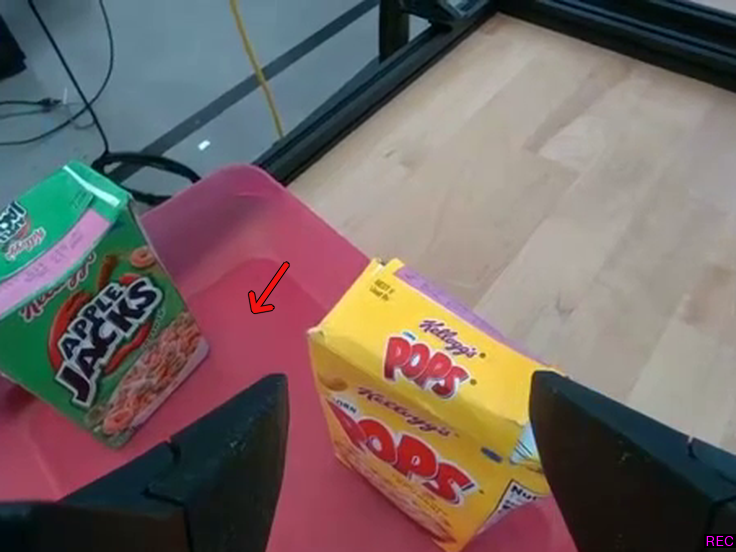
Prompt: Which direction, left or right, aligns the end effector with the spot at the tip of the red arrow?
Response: left

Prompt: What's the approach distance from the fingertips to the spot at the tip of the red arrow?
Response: around 19.4 centimetres

